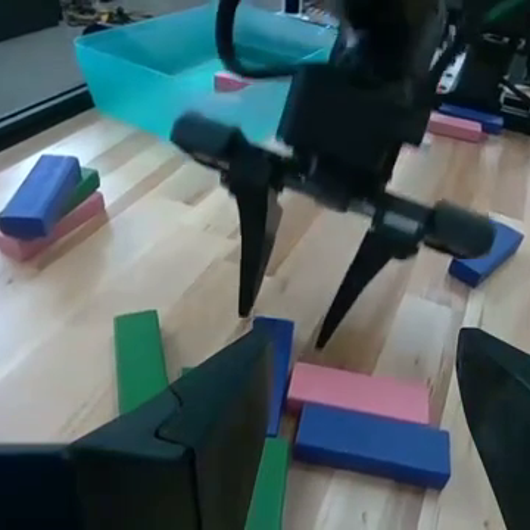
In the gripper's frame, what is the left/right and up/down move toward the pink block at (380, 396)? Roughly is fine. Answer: right 2 cm and down 9 cm
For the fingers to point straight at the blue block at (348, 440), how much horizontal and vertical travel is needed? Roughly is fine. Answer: left 0 cm and down 10 cm
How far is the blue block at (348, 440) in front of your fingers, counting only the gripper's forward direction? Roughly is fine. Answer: 9 cm
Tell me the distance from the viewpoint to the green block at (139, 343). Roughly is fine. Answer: 26 cm
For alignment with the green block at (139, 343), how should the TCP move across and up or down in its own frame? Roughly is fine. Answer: left 11 cm and down 7 cm
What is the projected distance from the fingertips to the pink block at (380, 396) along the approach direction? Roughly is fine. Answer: 12 cm
